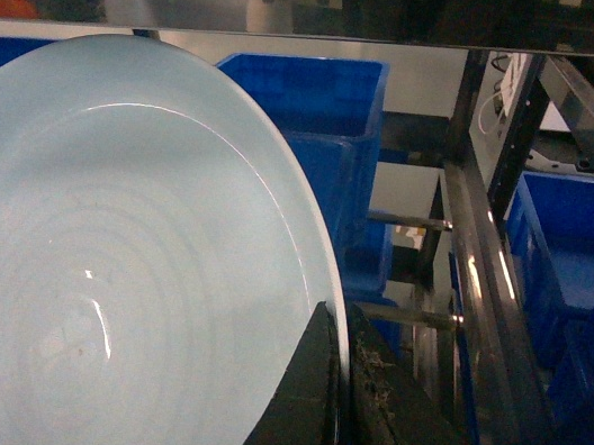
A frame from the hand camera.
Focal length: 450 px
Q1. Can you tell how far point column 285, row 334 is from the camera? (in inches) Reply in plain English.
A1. It's 4.0 inches away.

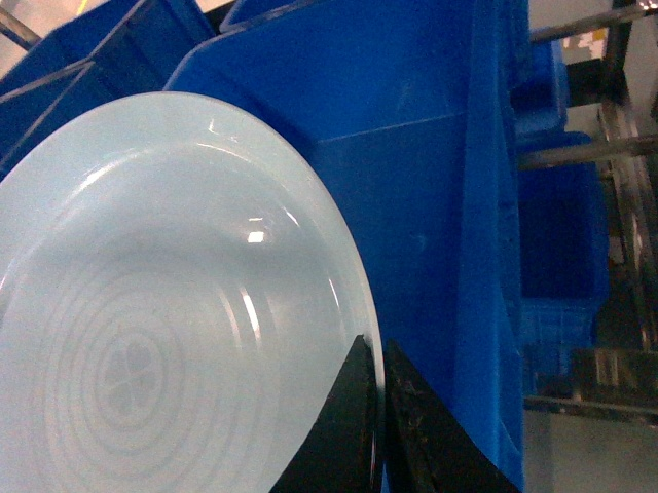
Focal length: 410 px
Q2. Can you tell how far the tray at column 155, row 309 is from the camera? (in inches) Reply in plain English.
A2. It's 5.3 inches away.

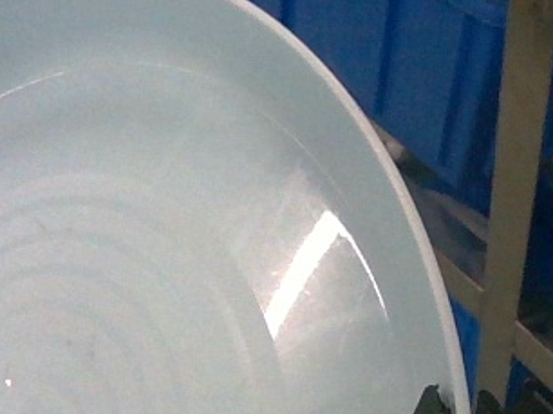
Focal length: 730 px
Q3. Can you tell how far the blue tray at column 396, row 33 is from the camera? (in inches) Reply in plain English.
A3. It's 25.0 inches away.

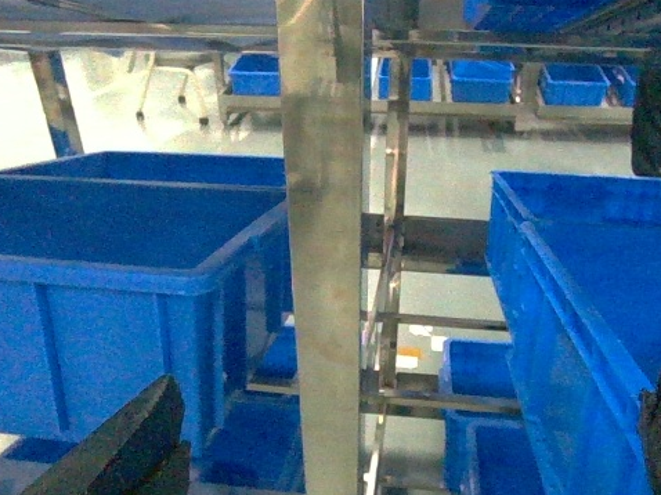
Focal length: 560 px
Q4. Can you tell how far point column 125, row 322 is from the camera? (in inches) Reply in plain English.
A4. It's 17.5 inches away.

